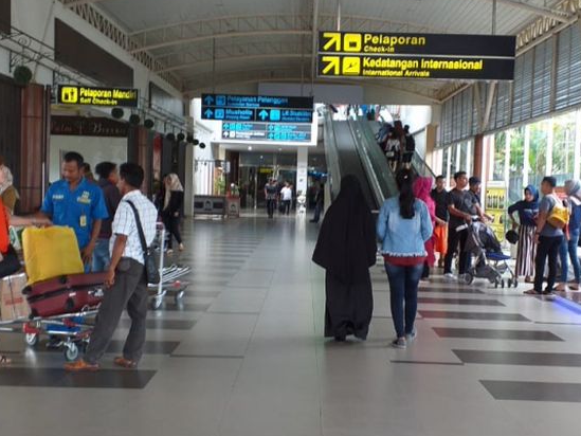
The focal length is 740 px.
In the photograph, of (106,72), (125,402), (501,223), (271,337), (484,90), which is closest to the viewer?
(125,402)

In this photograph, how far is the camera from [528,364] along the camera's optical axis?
19.8ft

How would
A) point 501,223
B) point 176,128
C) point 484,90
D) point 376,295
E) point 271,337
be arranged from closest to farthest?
point 271,337 < point 376,295 < point 501,223 < point 484,90 < point 176,128

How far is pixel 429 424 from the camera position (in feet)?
14.2

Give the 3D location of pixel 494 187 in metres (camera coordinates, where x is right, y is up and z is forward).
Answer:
(4.66, 0.69, 16.93)

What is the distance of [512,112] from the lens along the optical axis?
21.5 meters

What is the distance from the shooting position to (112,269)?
529 centimetres

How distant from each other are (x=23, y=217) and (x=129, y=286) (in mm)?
1521

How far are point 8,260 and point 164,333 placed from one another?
187cm

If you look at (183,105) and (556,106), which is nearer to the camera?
(556,106)

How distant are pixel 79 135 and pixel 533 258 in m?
16.8

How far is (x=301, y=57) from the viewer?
92.0 ft

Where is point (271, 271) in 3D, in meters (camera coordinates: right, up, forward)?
(-0.31, -0.87, 12.03)

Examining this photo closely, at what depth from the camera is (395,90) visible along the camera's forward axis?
107ft

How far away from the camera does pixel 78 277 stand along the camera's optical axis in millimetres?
5802

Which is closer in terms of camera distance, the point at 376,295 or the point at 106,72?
the point at 376,295

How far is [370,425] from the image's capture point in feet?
14.0

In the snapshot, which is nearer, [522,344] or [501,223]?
[522,344]

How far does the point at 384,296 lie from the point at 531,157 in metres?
12.1

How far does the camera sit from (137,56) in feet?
77.0

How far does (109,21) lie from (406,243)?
51.0 feet

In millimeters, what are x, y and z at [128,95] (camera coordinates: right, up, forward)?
(-3532, 2666, 16160)

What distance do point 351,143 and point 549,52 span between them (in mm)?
11212
